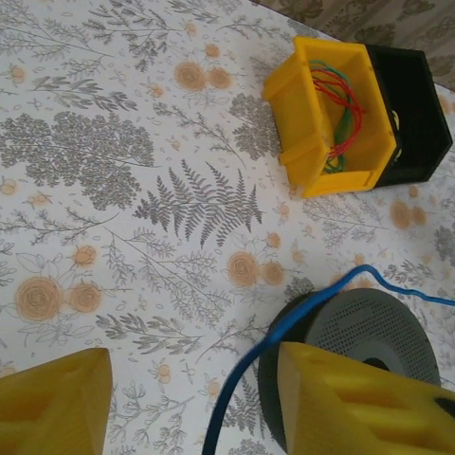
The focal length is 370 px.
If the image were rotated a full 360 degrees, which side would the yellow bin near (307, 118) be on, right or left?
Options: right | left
right
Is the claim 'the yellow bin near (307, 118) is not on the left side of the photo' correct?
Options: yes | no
yes
